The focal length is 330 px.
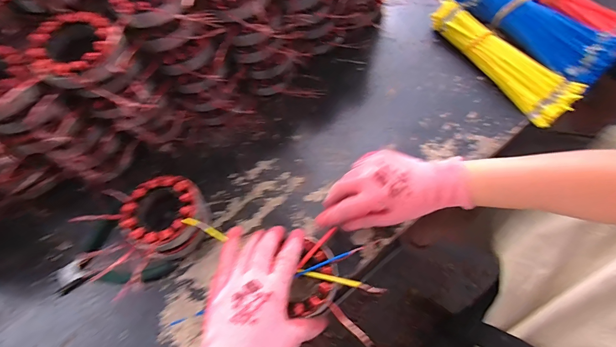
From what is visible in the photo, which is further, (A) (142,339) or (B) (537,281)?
(B) (537,281)

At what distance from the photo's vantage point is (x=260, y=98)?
1.646 ft

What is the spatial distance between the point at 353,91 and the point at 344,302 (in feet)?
1.985

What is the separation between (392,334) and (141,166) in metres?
0.734

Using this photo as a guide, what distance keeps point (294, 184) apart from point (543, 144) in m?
0.940

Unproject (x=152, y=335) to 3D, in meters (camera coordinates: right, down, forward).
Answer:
(-0.177, 0.184, 0.374)

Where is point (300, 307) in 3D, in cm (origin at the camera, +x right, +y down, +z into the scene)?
(-0.8, 14.0, 34.4)

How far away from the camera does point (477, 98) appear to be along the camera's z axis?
0.471 meters

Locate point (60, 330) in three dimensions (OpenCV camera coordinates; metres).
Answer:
(-0.291, 0.184, 0.386)

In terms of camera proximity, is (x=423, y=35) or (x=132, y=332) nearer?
(x=132, y=332)

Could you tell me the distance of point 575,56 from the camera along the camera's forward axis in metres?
0.453

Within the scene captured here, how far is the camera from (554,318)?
0.410 meters

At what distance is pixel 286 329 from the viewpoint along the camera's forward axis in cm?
30.6

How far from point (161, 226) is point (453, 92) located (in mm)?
448

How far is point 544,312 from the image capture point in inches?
16.39

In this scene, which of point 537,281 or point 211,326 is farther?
point 537,281

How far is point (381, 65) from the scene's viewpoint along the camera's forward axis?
52.2 centimetres

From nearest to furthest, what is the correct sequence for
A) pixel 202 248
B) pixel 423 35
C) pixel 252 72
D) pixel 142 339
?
pixel 142 339 → pixel 202 248 → pixel 252 72 → pixel 423 35

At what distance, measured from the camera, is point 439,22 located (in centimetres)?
51.2

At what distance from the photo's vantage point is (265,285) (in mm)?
307

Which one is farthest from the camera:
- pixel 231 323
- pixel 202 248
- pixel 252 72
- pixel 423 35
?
pixel 423 35

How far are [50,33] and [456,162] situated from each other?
0.454m

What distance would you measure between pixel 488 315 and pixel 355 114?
0.335 metres
